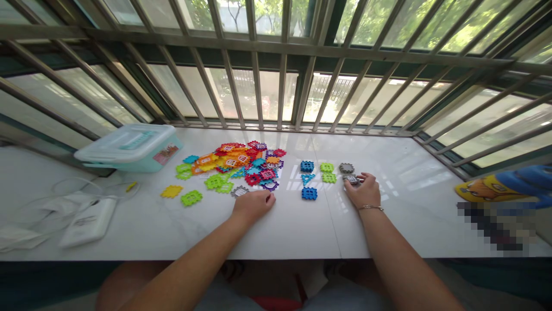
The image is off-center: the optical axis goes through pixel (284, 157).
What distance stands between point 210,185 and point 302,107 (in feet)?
1.88

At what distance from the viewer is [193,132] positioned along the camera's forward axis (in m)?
0.75

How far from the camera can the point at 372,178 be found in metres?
0.44

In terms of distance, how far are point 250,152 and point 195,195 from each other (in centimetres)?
27.9

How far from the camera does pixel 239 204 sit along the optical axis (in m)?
0.38

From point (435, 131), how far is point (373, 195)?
77.6 centimetres

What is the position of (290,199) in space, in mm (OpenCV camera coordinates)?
(19, 186, 451)

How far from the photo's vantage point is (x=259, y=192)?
0.41 metres

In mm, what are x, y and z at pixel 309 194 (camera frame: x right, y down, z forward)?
(86, 167, 459)

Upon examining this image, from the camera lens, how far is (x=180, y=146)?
0.61 meters

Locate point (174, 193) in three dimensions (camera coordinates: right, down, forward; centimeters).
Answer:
(-36.8, 15.6, 44.7)

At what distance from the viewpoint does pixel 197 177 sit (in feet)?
1.63

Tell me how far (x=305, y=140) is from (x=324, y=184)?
1.555ft

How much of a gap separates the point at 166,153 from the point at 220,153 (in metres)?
0.20

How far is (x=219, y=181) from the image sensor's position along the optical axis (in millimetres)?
477

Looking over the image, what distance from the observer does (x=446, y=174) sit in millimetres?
639

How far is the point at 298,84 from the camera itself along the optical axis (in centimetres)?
58.9

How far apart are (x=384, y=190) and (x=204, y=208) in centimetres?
117.5
